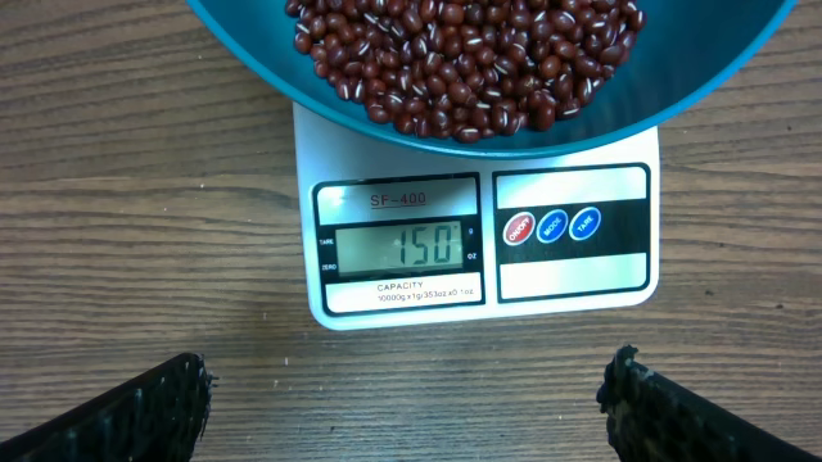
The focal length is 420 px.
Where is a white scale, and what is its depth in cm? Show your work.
Location: (450, 238)
Opposite edges: (302, 217), (658, 217)
Apparent span = 658 - 302 = 356 px
Physical span ≈ 15.1 cm
Depth = focal length · physical span / apparent span = 420 · 15.1 / 356 = 17.8 cm
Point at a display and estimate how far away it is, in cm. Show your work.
Location: (415, 248)
Opposite edges: (336, 252), (462, 244)
Apparent span = √((462 - 336)² + (252 - 244)²) = 126 px
Physical span ≈ 5.2 cm
Depth = focal length · physical span / apparent span = 420 · 5.2 / 126 = 17.3 cm
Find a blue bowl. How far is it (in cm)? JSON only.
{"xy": [703, 36], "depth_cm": 11.3}
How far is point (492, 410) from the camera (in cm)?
19.2
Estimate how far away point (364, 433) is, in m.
0.189
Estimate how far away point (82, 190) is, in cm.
18.4
